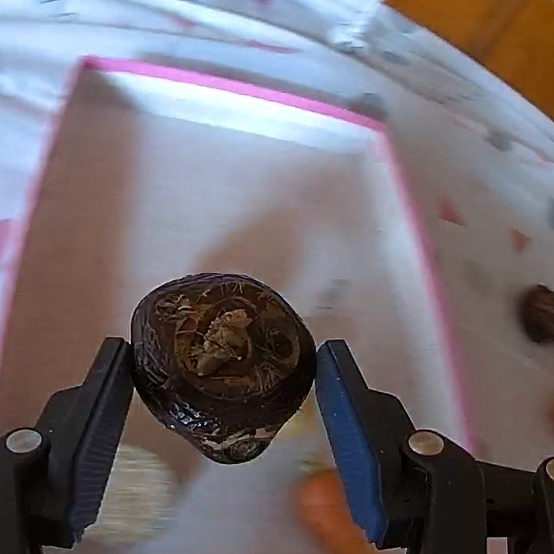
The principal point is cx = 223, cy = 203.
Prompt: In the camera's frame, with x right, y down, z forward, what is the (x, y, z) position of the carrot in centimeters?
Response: (3.5, 9.8, 15.2)

